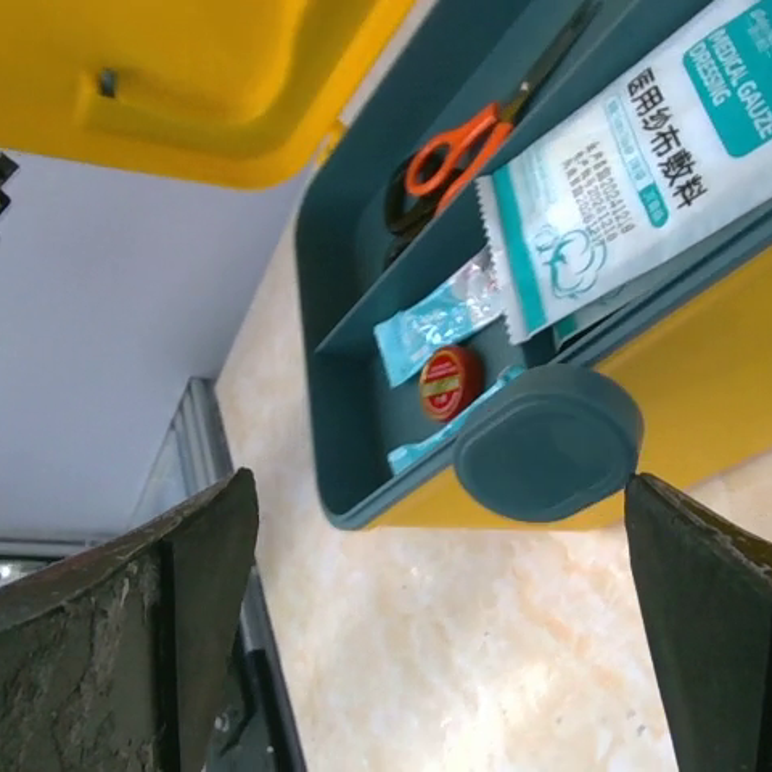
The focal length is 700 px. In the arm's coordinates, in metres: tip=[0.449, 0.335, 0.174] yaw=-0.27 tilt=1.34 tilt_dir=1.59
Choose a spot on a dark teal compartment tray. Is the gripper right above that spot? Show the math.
Dark teal compartment tray: at (480, 41)
Spot straight below the gripper: (533, 501)
Gap right in the picture: about -0.029 m
Gap up in the picture: about 0.173 m
Picture right, in the arm's axes = (cos(yaw), sin(yaw)) = (cos(-0.27), sin(-0.27)) = (0.964, -0.267)
Picture up, in the arm's axes = (-sin(yaw), cos(yaw)) = (0.267, 0.964)
Move = gap right * picture right + gap up * picture up = -0.029 * (0.964, -0.267) + 0.173 * (0.267, 0.964) = (0.018, 0.175) m
New position = tip + move = (0.449, 0.335) + (0.018, 0.175) = (0.467, 0.510) m
Length of the move = sqrt(0.018^2 + 0.175^2) = 0.176 m
Lined up (within 0.02 m)? 0.176 >= 0.02, so no
